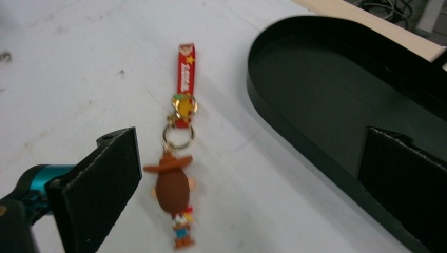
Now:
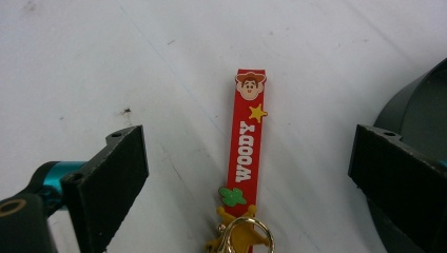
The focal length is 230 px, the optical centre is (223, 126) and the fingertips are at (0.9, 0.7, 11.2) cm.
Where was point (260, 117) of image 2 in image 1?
[192, 62]
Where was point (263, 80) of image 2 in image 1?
[192, 46]
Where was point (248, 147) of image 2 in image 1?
[186, 75]
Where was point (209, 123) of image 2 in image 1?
[166, 72]
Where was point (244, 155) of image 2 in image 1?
[184, 79]
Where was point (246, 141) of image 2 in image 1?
[185, 73]
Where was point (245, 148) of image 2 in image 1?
[185, 76]
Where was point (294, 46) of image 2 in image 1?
[210, 35]
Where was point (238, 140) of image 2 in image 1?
[181, 73]
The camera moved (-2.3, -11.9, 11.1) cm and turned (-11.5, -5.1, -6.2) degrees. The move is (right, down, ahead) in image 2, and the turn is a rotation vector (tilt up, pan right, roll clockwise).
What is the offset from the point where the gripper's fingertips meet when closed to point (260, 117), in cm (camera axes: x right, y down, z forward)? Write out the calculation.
Same point in image 1: (192, 62)
Lens distortion: small
Corrected for the turn = (192, 62) rotated by (11.5, 5.1, 6.2) degrees = (221, 7)
Disparity in y = 7 − 117 = -110 px
Pixels from centre = 7 − 126 = -119 px
Depth = (focal length × move down − pixels from centre × move ahead) ÷ disparity = (230 × (-11.9) − (-119) × 11.1) ÷ (-110) = (-2737 − (-1320.9)) ÷ (-110) = -1416.1 ÷ (-110) = 12.9 cm
Right of the camera = (x − centre x) × depth ÷ focal length = (260 − 223) × 12.9 ÷ 230 = 2.1 cm
Down from the camera = (y − centre y) × depth ÷ focal length = (117 − 126) × 12.9 ÷ 230 = -0.5 cm
Offset = (right, down, depth) − fingertips = (2.1, -0.5, 12.9) − (0.9, 0.7, 11.2) = (1.2, -1.2, 1.7) cm
Would the fingertips close on that exact spot? no
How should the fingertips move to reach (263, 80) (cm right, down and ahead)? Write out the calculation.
Same point in image 1: (192, 46)
Lens distortion: small
Corrected for the turn = (192, 46) rotated by (11.5, 5.1, 6.2) degrees = (223, -12)
Disparity in y = -12 − 80 = -92 px
Pixels from centre = -12 − 126 = -138 px
Depth = (focal length × move down − pixels from centre × move ahead) ÷ disparity = (230 × (-11.9) − (-138) × 11.1) ÷ (-92) = (-2737 − (-1531.8)) ÷ (-92) = -1205.2 ÷ (-92) = 13.1 cm
Right of the camera = (x − centre x) × depth ÷ focal length = (263 − 223) × 13.1 ÷ 230 = 2.3 cm
Down from the camera = (y − centre y) × depth ÷ focal length = (80 − 126) × 13.1 ÷ 230 = -2.6 cm
Offset = (right, down, depth) − fingertips = (2.3, -2.6, 13.1) − (0.9, 0.7, 11.2) = (1.4, -3.3, 1.9) cm
Would the fingertips close on that exact spot? no
